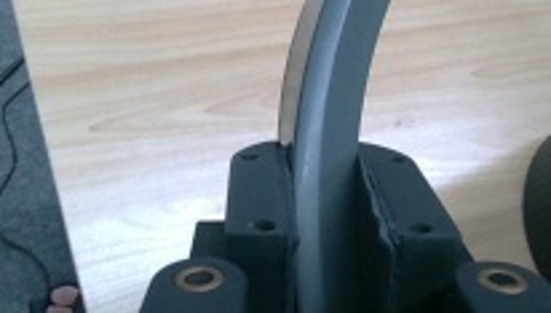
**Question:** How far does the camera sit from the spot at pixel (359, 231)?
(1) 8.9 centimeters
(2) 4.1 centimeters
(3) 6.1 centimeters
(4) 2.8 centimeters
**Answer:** 1

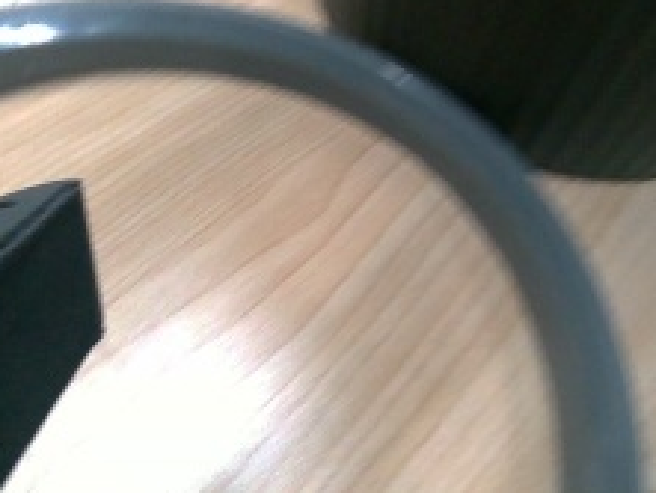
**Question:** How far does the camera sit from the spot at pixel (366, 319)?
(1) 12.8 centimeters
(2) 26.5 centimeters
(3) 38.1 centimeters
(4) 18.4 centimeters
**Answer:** 4

